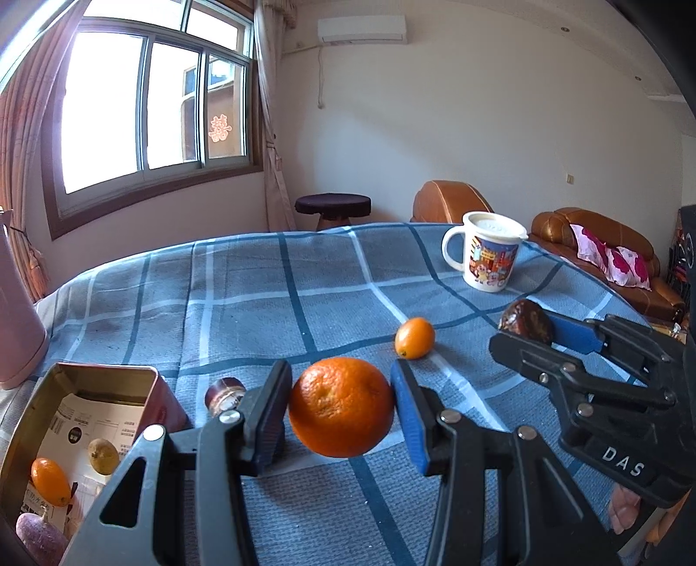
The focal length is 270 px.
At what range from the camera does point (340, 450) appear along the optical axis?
9.5 centimetres

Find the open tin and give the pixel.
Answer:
(105, 370)

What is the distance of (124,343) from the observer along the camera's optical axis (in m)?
0.232

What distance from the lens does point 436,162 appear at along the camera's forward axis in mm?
2048

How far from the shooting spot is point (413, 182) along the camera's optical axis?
2.181 metres

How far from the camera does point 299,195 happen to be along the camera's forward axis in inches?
95.24

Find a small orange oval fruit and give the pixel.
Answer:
(50, 481)

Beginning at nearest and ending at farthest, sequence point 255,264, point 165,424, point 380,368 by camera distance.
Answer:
point 165,424 < point 380,368 < point 255,264

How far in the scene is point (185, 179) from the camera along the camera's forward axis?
124.7 cm

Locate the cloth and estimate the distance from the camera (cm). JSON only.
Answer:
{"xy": [244, 296], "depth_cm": 30.3}

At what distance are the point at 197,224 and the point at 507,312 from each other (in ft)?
5.559

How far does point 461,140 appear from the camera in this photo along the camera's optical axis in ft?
6.201

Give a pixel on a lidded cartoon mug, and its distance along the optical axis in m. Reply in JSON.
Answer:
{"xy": [485, 257], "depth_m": 0.321}

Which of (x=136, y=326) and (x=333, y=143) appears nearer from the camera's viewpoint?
(x=136, y=326)

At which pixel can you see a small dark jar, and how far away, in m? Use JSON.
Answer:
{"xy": [225, 394], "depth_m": 0.157}

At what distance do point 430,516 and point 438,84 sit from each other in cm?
266.9

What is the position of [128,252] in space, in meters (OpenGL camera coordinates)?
(-1.005, 0.216, -0.950)

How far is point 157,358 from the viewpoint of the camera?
221 millimetres

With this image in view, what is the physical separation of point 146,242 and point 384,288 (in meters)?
1.286

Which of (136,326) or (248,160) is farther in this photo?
(248,160)

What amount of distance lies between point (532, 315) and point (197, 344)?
0.906ft

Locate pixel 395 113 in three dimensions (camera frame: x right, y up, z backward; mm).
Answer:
(483, 1618, -1898)
